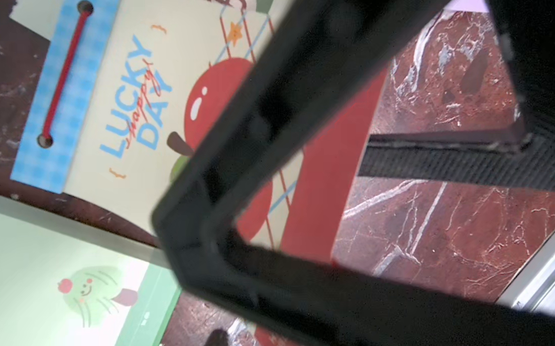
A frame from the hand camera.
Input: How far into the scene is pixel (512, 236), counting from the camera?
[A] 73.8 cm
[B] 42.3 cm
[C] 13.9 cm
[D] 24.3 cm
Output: D
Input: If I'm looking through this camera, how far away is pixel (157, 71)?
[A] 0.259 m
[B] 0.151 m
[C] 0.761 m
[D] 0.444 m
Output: B
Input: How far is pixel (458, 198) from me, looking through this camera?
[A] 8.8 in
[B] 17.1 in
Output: A
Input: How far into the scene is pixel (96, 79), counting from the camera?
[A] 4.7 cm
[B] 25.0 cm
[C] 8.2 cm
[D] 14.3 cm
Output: D
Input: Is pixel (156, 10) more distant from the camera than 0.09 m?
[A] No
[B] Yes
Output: B
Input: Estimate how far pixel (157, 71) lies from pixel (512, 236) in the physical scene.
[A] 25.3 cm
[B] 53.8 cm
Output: A
